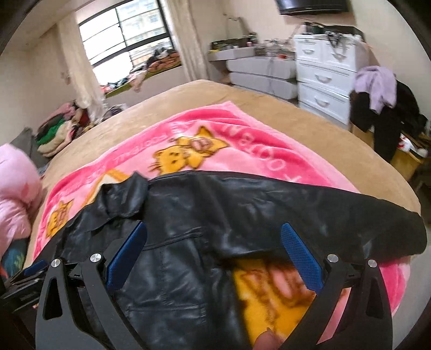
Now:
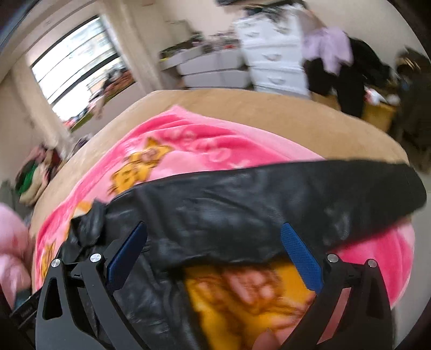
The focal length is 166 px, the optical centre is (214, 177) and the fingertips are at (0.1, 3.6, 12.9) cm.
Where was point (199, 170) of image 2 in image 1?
[256, 174]
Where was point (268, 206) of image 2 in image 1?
[319, 220]
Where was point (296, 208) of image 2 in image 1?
[340, 227]
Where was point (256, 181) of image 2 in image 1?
[315, 199]
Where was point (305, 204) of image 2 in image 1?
[346, 226]
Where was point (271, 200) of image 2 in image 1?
[322, 217]
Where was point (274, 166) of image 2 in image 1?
[326, 189]
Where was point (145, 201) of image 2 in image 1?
[206, 190]
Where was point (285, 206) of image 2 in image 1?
[332, 223]
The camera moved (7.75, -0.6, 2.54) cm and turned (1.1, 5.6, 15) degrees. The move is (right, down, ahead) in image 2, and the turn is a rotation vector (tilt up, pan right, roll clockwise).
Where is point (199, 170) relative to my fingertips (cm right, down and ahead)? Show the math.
Match in image 1: (256, 174)
Lens distortion: small
Without the rotation = (256, 174) rotated by (-1.1, -5.6, -15) degrees = (238, 169)
Disparity in x = 238 - 199 = 39 px
Pixels from centre = 238 - 214 = 24 px
Depth = (focal length * move right - pixels from centre * move ahead) / disparity = (166 * 7.75 - 24 * 2.54) / 39 = (1286.5 - 60.96) / 39 = 1225.54 / 39 = 31.4 cm
Right of the camera = (x - centre x) * depth / focal length = (199 - 214) * 31.4 / 166 = -2.8 cm
Down from the camera = (y - centre y) * depth / focal length = (170 - 177) * 31.4 / 166 = -1.3 cm
From the fingertips = (right, down, depth) - fingertips = (-2.8, -1.3, 31.4) - (0.1, 3.6, 12.9) = (-2.9, -4.9, 18.5) cm
Between the fingers? no
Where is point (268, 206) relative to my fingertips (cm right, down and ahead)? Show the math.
Match in image 1: (319, 220)
Lens distortion: too large to triangulate
Depth ~ 18.0 cm
Right of the camera ~ 6.2 cm
Down from the camera ~ 3.3 cm
From the fingertips = (right, down, depth) - fingertips = (6.2, 3.3, 18.0) - (0.1, 3.6, 12.9) = (6.1, -0.3, 5.1) cm
Between the fingers? no
